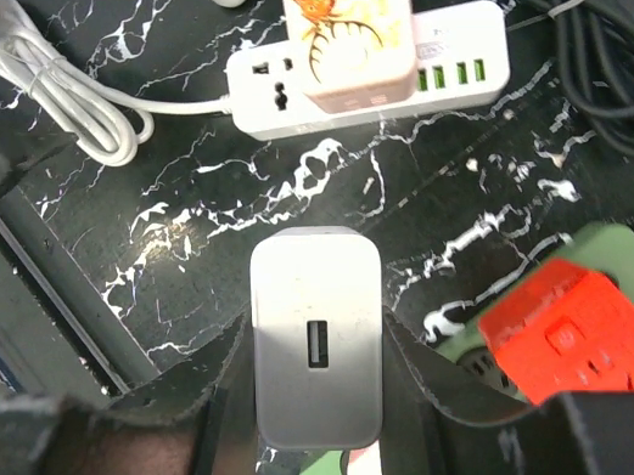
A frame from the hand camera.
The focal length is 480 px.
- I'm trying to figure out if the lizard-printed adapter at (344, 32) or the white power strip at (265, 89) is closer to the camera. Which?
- the lizard-printed adapter
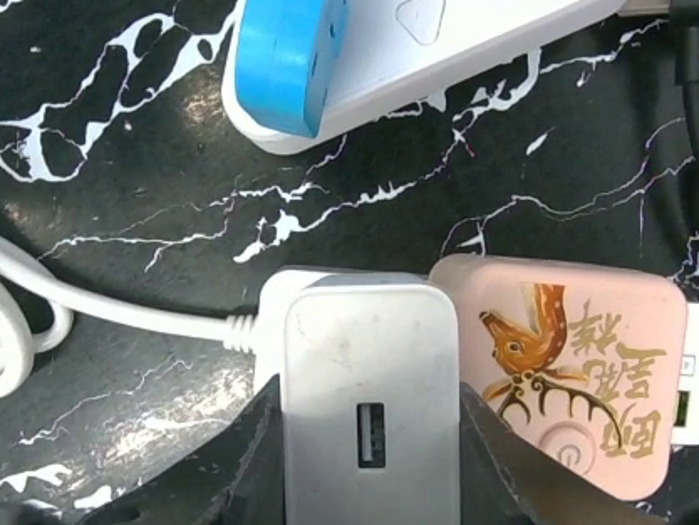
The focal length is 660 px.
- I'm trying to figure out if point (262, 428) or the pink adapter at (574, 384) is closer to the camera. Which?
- point (262, 428)
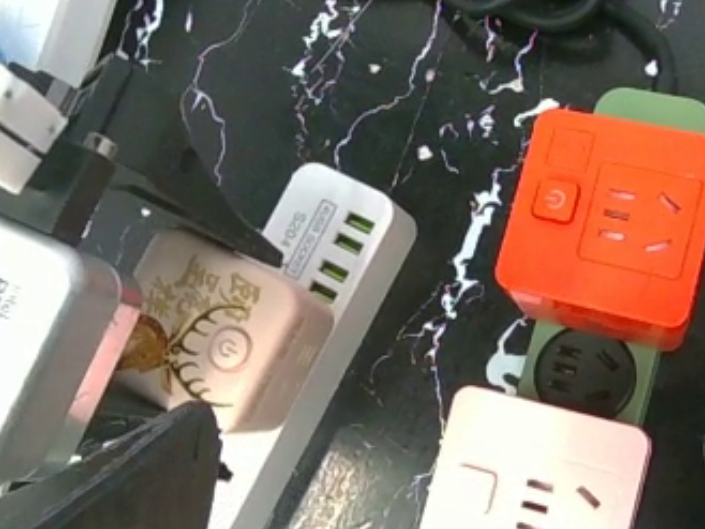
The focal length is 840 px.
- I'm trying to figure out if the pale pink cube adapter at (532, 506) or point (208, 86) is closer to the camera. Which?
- the pale pink cube adapter at (532, 506)
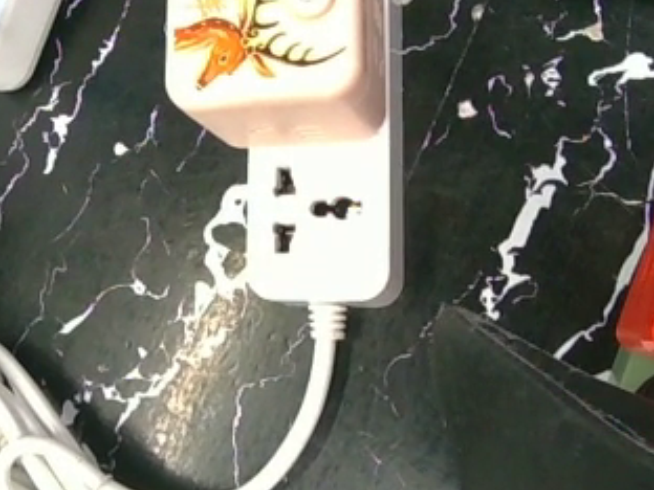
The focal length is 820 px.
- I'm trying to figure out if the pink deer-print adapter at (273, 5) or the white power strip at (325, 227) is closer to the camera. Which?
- the pink deer-print adapter
